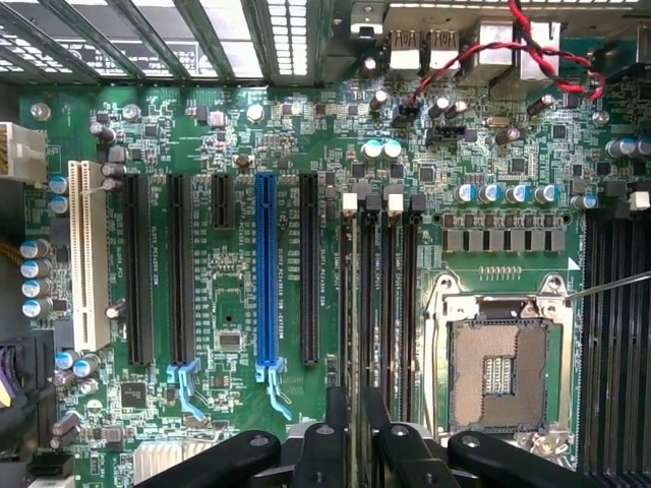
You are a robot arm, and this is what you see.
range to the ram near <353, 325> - 19.9 cm.
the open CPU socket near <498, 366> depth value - 20.3 cm.
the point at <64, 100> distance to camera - 18.8 cm.
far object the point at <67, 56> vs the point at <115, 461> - The point at <115, 461>.
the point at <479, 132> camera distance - 19.8 cm.
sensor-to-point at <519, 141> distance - 19.9 cm.
